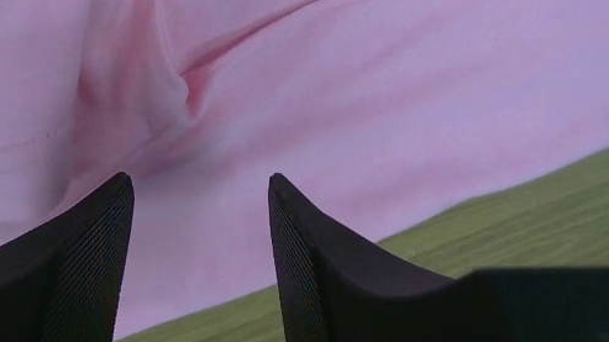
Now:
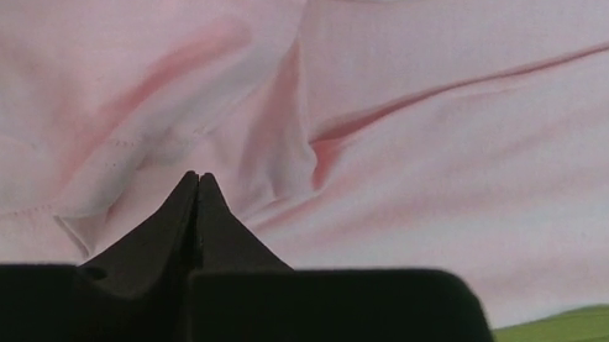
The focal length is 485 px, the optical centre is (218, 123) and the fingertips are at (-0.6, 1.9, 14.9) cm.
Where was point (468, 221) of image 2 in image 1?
[348, 136]
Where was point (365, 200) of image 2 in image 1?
[246, 126]
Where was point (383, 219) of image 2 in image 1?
[266, 143]
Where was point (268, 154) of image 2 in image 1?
[136, 89]
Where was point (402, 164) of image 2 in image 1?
[277, 85]
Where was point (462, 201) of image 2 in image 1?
[340, 116]
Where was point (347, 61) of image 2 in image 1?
out of view
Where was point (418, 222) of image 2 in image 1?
[301, 143]
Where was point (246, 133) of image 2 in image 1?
[110, 69]
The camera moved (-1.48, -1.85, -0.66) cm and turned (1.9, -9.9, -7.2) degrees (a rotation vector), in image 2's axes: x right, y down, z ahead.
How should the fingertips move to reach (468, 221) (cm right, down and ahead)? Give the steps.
Match in image 1: (348, 136)
Lens distortion: small
With the camera's turn undone = (348, 136) rotated by (-1.9, 9.9, 7.2) degrees = (439, 176)
Shift in y = 176 - 221 = -45 px
Pixels from centre = 176 - 123 = 53 px
Depth = (focal length × move down - pixels from centre × move ahead) / shift = (485 × (-1.85) - 53 × (-0.66)) / (-45) = (-897.25 - (-34.98)) / (-45) = -862.27 / (-45) = 19.2 cm
Right of the camera = (x - centre x) × depth / focal length = (468 - 218) × 19.2 / 485 = 9.9 cm
Down from the camera = (y - centre y) × depth / focal length = (221 - 123) × 19.2 / 485 = 3.9 cm
From the fingertips = (right, down, depth) - fingertips = (9.9, 3.9, 19.2) - (-0.6, 1.9, 14.9) = (10.5, 2.0, 4.3) cm
Between the fingers? no
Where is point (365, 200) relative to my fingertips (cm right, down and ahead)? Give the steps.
Match in image 1: (246, 126)
Lens distortion: small
With the camera's turn undone = (246, 126) rotated by (-1.9, 9.9, 7.2) degrees = (330, 151)
Shift in y = 151 - 200 = -49 px
Pixels from centre = 151 - 123 = 28 px
Depth = (focal length × move down - pixels from centre × move ahead) / shift = (485 × (-1.85) - 28 × (-0.66)) / (-49) = (-897.25 - (-18.48)) / (-49) = -878.77 / (-49) = 17.9 cm
Right of the camera = (x - centre x) × depth / focal length = (365 - 218) × 17.9 / 485 = 5.4 cm
Down from the camera = (y - centre y) × depth / focal length = (200 - 123) × 17.9 / 485 = 2.8 cm
From the fingertips = (right, down, depth) - fingertips = (5.4, 2.8, 17.9) - (-0.6, 1.9, 14.9) = (6.0, 0.9, 3.0) cm
Between the fingers? no
